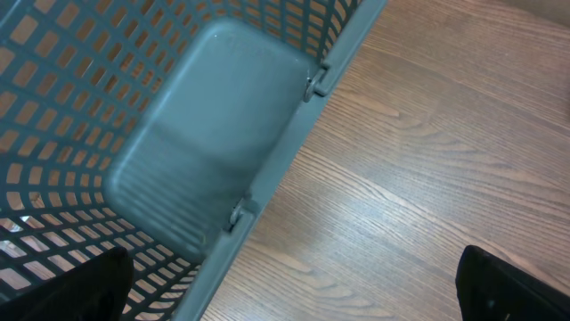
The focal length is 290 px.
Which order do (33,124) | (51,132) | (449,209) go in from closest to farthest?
(33,124)
(51,132)
(449,209)

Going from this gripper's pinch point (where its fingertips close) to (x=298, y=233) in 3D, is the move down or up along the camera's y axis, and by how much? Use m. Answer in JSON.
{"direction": "down", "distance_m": 0.076}

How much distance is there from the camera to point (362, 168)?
1.493 feet

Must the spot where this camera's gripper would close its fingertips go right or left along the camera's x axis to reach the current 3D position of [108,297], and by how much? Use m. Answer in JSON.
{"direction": "left", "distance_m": 0.052}

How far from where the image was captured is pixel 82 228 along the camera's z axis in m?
0.362

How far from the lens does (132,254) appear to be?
0.367 m

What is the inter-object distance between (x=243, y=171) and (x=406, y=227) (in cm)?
26.3

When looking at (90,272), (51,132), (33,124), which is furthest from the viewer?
(51,132)

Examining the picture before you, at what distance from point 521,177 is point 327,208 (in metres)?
0.299

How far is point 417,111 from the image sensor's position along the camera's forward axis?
18.24 inches

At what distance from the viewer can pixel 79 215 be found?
0.381 metres

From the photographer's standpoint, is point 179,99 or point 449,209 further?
point 179,99

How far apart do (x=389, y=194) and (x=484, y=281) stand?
400 mm

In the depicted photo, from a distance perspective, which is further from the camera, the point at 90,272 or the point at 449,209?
the point at 449,209

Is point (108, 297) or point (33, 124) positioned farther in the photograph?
point (33, 124)

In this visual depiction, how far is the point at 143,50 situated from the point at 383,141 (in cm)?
38.0

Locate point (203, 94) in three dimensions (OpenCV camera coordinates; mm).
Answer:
(-136, -109, 472)

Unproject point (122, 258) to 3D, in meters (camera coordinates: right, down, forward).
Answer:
(-0.053, 0.031, 0.093)

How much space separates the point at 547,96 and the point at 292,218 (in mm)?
445

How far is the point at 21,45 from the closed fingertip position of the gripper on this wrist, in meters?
0.335

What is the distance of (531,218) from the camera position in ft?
1.401

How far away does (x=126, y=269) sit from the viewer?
0.311 ft

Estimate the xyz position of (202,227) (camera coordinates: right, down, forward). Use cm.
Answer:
(-12.9, 10.1, 44.3)

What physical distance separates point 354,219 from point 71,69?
1.369 feet

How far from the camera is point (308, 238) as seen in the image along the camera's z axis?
44.5 cm

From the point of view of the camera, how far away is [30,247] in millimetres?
290

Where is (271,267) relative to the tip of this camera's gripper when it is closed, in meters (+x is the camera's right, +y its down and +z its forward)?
(-0.023, 0.127, 0.347)
